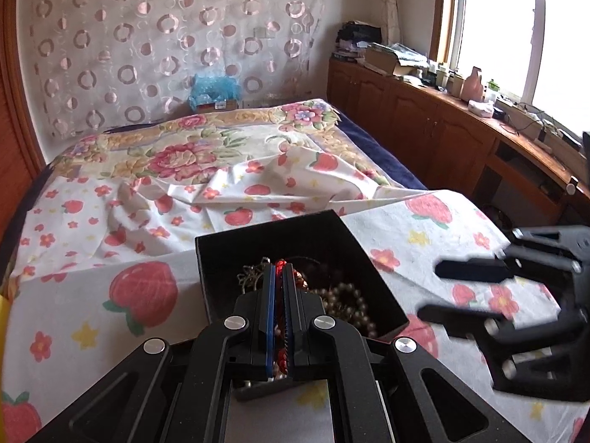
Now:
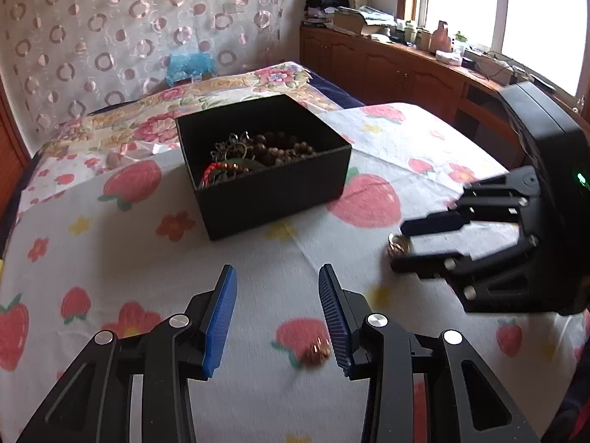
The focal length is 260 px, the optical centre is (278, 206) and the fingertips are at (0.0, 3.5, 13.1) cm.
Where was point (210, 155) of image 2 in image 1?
[236, 279]
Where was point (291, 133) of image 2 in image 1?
[336, 267]
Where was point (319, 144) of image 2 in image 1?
[369, 294]
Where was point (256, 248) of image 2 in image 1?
[287, 414]
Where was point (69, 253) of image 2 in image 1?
[76, 367]
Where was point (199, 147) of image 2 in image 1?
[223, 262]
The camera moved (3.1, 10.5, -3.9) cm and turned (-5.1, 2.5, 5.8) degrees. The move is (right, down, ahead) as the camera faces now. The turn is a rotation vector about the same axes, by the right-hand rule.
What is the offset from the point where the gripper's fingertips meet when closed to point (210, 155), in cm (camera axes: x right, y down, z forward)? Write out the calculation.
Same point in image 1: (236, 279)
Lens distortion: small
With the camera's turn undone = (236, 279) rotated by (5.1, -2.5, -5.8) degrees = (232, 259)
Disparity in y = 259 - 155 = 104 px
Pixels from centre = 259 - 206 = 53 px
Depth = (focal length * move down - pixels from centre * move ahead) / disparity = (260 * 10.5 - 53 * (-3.9)) / 104 = (2730 - (-206.7)) / 104 = 2936.7 / 104 = 28.2 cm
Right of the camera: about -7.7 cm
Down from the camera: about -5.8 cm
Offset = (right, down, depth) - fingertips = (-7.7, -5.8, 28.2) - (0.0, 3.5, 13.1) = (-7.7, -9.3, 15.1) cm
Between the fingers? no
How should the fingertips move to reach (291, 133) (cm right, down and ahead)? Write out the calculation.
Same point in image 1: (336, 267)
Lens distortion: small
With the camera's turn undone = (336, 267) rotated by (5.1, -2.5, -5.8) degrees = (328, 237)
Disparity in y = 237 - 133 = 104 px
Pixels from centre = 237 - 206 = 31 px
Depth = (focal length * move down - pixels from centre * move ahead) / disparity = (260 * 10.5 - 31 * (-3.9)) / 104 = (2730 - (-120.9)) / 104 = 2850.9 / 104 = 27.4 cm
Right of the camera: about 1.4 cm
Down from the camera: about -7.9 cm
Offset = (right, down, depth) - fingertips = (1.4, -7.9, 27.4) - (0.0, 3.5, 13.1) = (1.4, -11.4, 14.3) cm
Between the fingers? no
